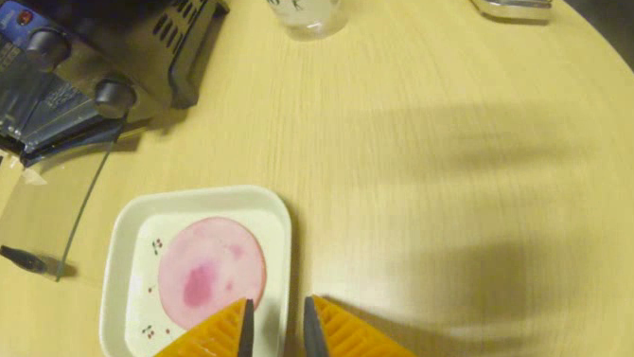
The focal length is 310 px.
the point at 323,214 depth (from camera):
17.3 cm
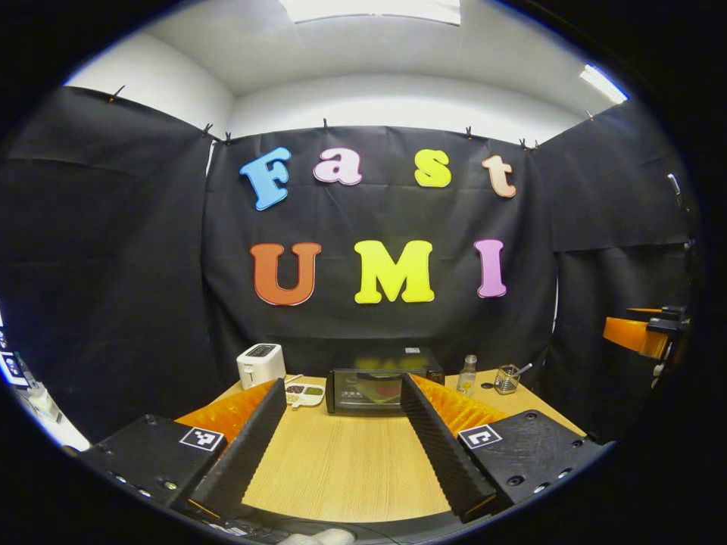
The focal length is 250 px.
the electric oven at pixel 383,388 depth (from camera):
58.3 cm
